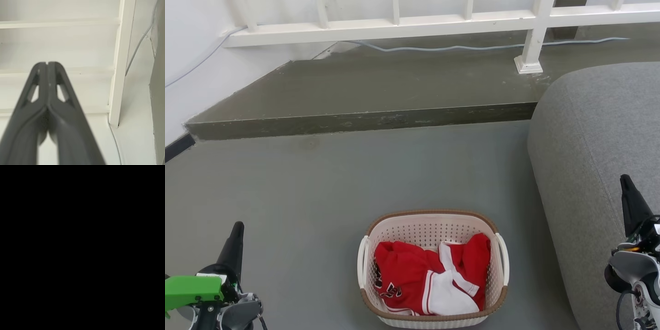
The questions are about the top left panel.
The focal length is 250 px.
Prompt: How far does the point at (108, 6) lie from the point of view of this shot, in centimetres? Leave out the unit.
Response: 102

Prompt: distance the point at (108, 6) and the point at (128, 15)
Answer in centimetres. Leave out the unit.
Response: 26

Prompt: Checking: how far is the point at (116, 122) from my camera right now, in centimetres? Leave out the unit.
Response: 105

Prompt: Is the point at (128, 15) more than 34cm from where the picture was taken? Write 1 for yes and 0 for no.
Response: 1

